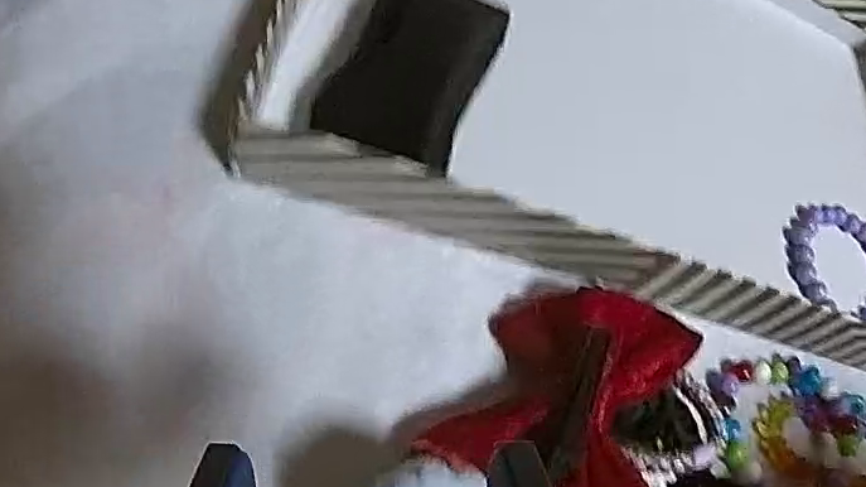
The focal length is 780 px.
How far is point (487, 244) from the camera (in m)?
0.268
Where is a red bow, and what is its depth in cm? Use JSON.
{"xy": [576, 416], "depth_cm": 22.0}
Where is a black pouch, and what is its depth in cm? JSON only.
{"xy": [412, 70], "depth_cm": 26.5}
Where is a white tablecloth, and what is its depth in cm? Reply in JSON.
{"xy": [72, 328], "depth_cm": 23.0}
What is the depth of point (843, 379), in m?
0.288
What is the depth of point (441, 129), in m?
0.258
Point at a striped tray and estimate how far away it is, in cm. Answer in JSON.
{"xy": [475, 215], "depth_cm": 25.2}
